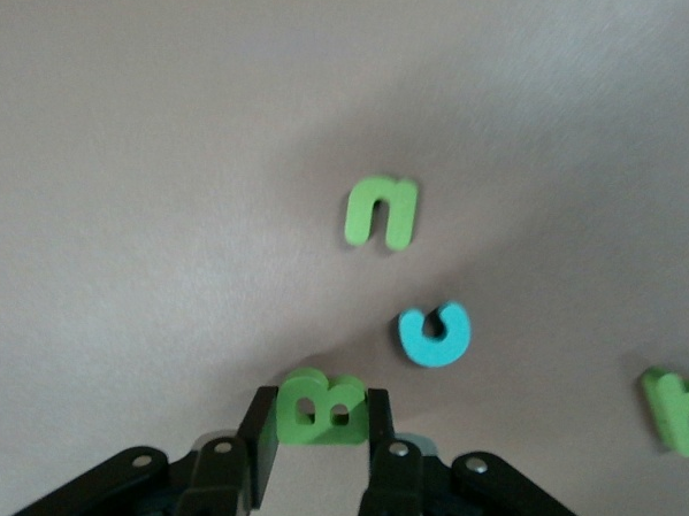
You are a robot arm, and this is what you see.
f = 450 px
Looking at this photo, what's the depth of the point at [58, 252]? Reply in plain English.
It's roughly 16.8 cm from the lens.
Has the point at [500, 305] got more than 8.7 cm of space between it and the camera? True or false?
True
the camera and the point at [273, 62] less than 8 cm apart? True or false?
False
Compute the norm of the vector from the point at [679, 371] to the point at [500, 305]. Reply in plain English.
It comes to 7.3 cm.
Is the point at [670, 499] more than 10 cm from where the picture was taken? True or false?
True
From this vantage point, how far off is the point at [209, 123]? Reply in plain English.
Looks like 16.2 cm.
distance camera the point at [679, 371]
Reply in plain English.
The camera is 16.5 cm from the point at [679, 371].
